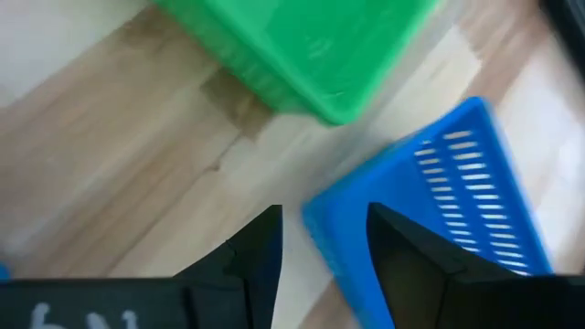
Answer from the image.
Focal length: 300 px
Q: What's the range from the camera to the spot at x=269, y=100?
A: 159 mm
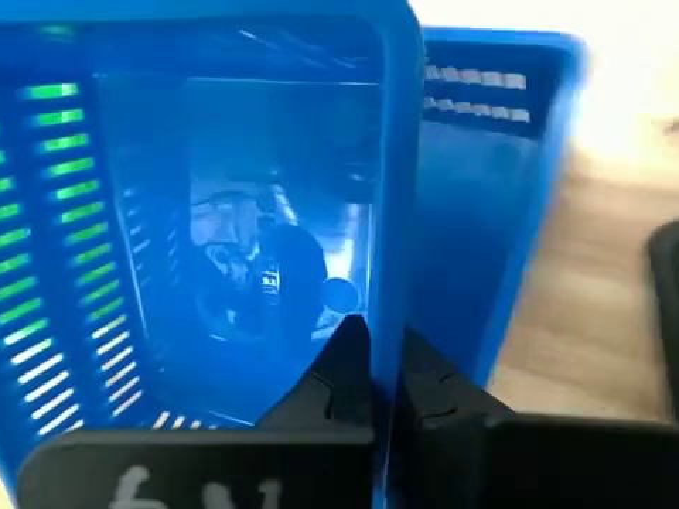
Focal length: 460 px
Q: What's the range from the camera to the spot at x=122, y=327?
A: 184 mm
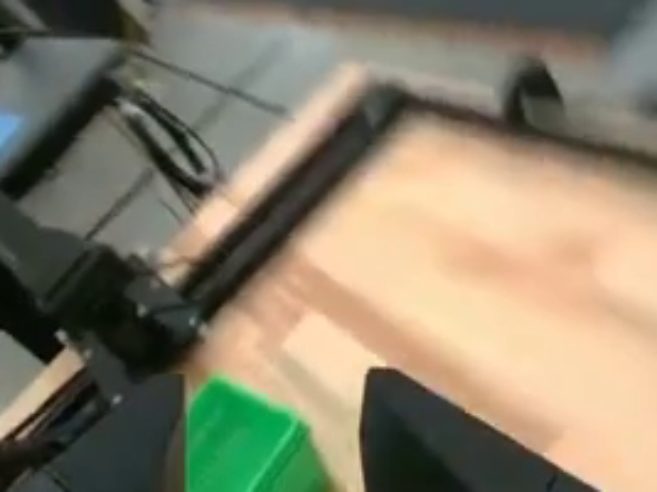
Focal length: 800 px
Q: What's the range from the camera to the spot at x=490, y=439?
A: 85 mm
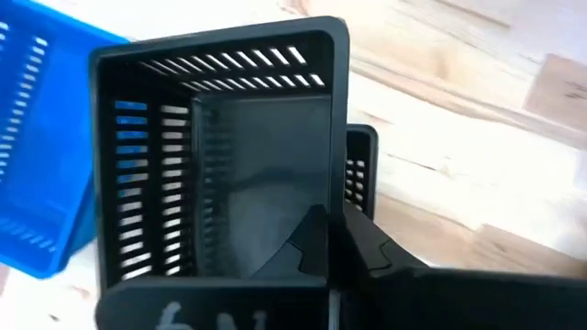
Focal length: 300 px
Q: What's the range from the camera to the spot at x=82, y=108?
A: 235 mm
